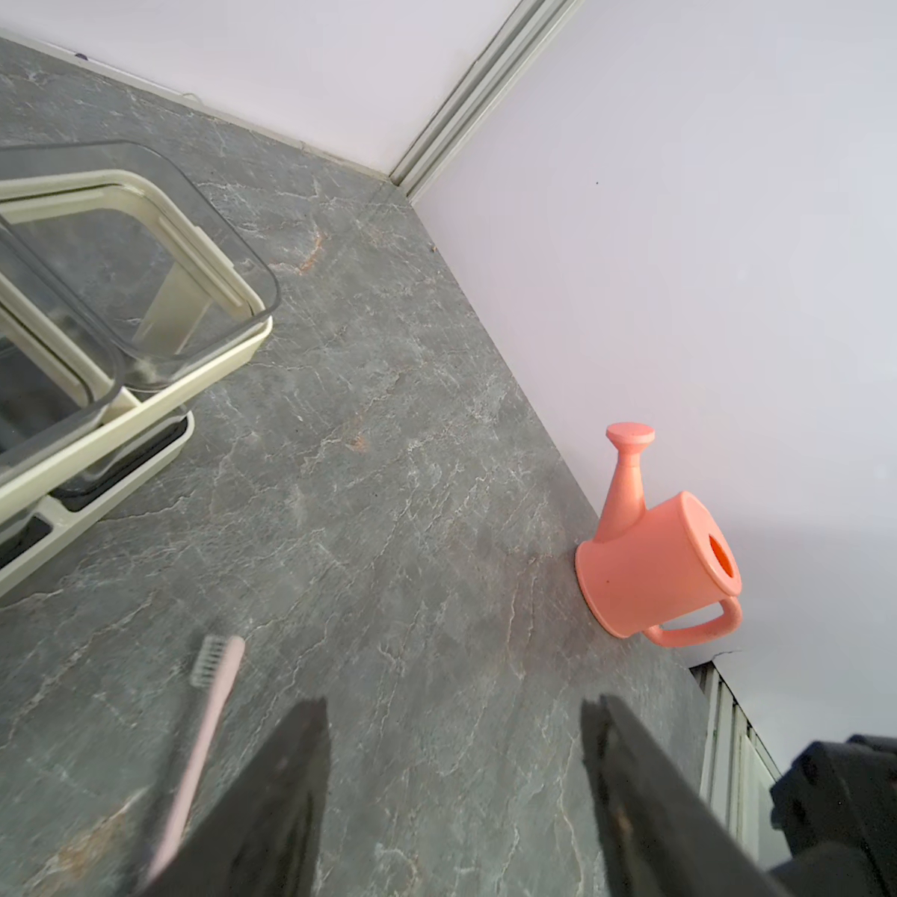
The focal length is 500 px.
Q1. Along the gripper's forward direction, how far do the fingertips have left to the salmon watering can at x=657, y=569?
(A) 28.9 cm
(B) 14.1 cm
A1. (A)

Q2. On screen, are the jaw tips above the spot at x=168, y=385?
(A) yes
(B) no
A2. (B)

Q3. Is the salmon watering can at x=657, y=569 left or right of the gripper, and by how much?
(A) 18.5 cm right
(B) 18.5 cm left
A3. (A)

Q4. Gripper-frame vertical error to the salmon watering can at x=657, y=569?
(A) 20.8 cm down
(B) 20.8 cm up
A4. (A)

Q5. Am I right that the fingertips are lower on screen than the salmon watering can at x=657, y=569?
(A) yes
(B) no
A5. (A)

